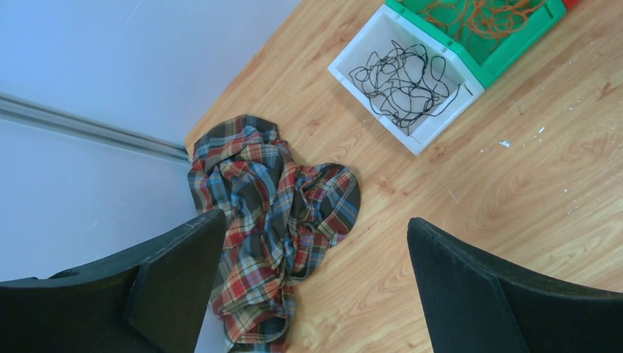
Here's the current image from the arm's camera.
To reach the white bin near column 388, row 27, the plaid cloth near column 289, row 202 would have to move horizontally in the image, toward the right.
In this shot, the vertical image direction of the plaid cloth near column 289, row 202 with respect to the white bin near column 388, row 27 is down.
